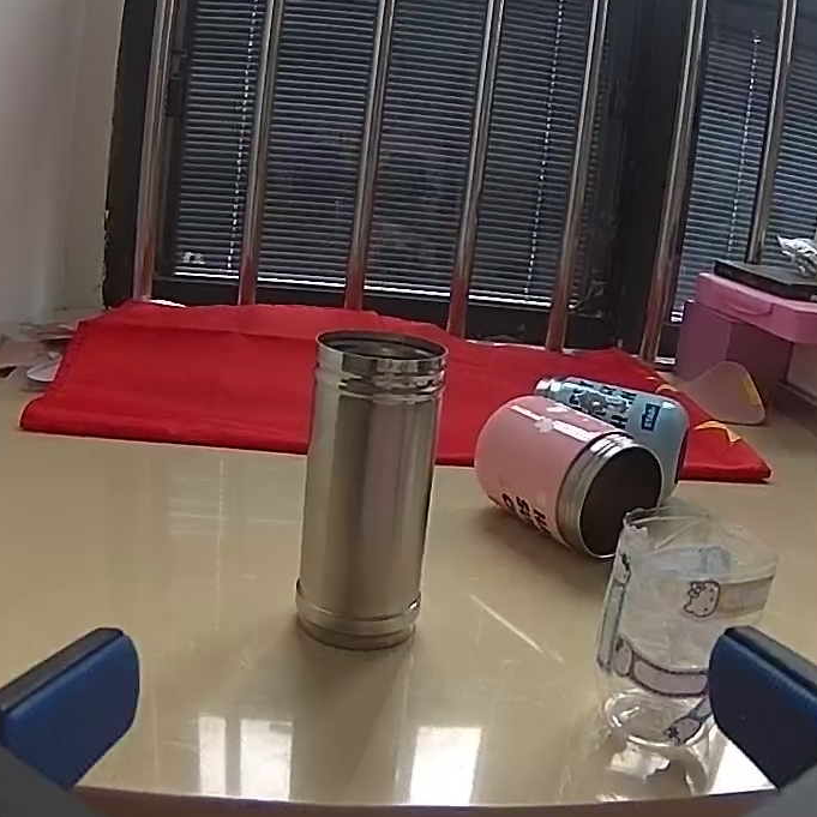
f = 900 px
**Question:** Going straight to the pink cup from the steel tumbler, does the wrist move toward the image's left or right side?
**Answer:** Right.

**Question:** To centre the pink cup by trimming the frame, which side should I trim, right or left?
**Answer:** Left.

